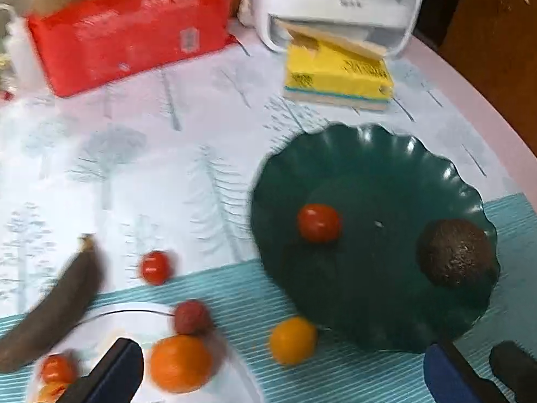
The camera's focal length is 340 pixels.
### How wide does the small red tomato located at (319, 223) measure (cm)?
I'd say 3.5 centimeters.

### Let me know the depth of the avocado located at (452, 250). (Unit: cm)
23.5 centimeters.

